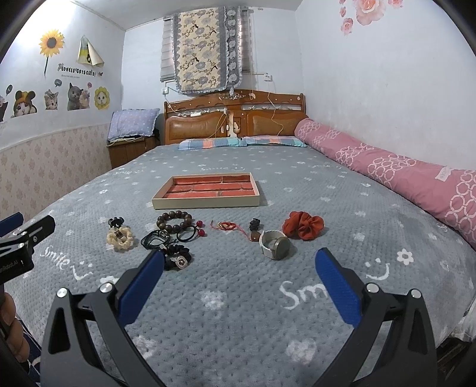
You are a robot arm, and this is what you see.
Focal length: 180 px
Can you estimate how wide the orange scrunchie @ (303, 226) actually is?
Roughly 5.8 centimeters

